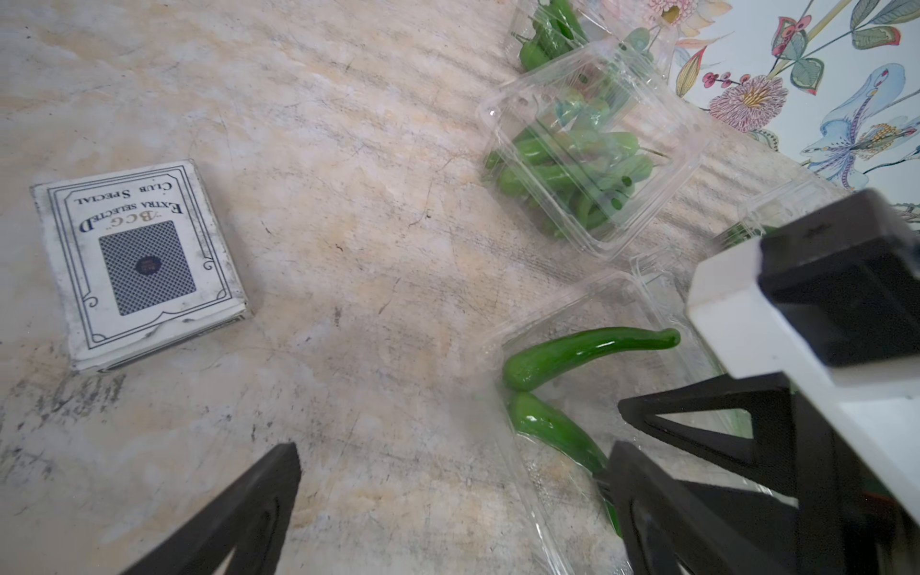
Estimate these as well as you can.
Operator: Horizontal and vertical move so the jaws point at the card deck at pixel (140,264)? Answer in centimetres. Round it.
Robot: Left by 15cm and up by 3cm
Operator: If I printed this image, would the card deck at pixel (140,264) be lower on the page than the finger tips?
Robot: No
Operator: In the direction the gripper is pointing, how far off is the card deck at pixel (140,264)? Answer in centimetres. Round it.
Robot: 8cm
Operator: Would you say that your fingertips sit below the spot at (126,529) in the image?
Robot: No
